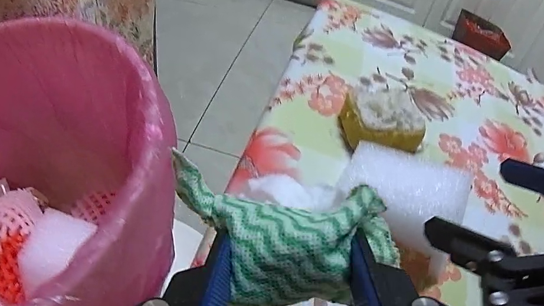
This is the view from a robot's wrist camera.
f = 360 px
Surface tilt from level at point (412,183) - 22°
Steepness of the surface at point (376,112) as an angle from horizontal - 2°
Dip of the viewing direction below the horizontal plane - 50°
